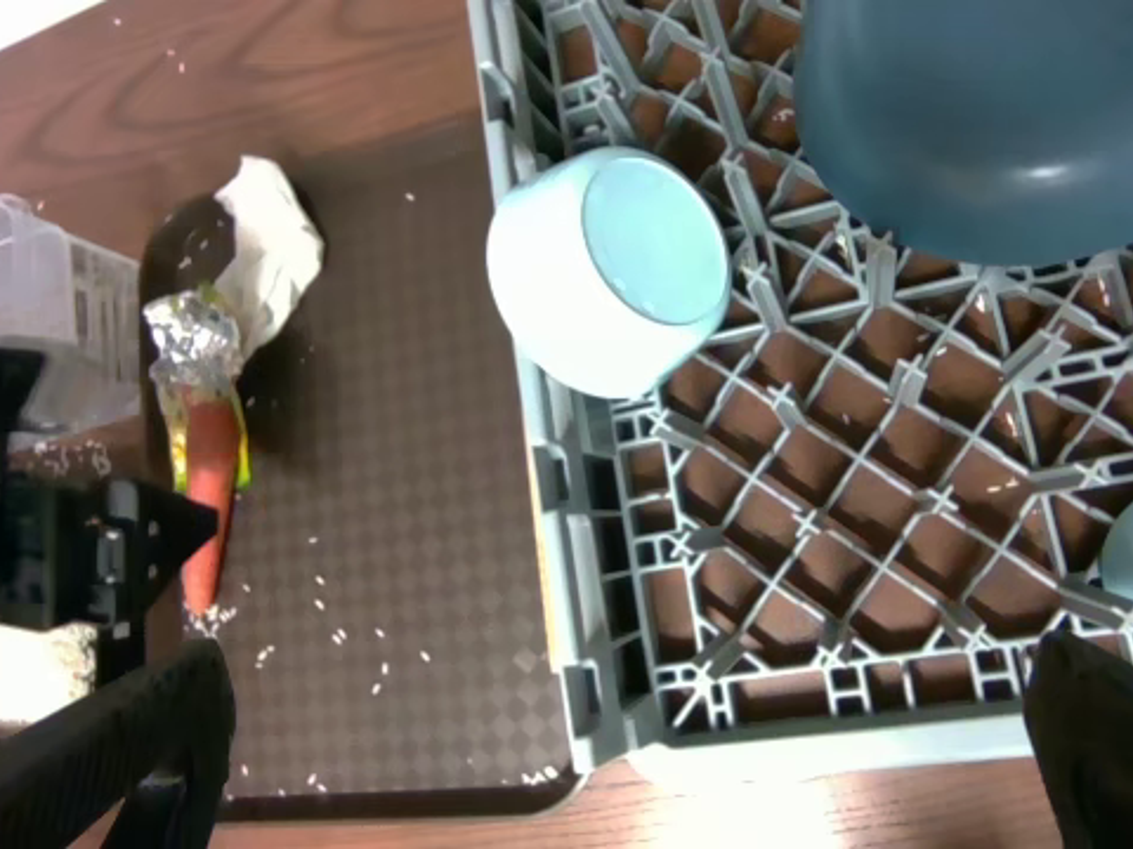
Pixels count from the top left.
The white bowl at [605, 237]: how wide?
=> roughly 111 millimeters
What's the camera depth reading for the white bowl at [605, 237]?
=> 326 millimeters or so.
